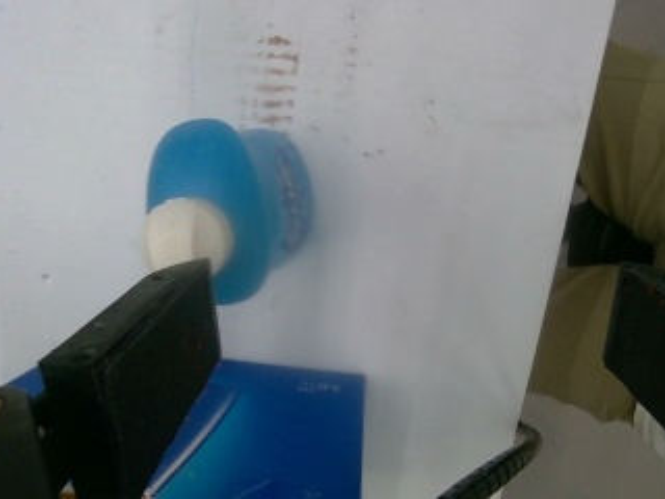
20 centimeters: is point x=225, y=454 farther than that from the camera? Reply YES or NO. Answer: YES
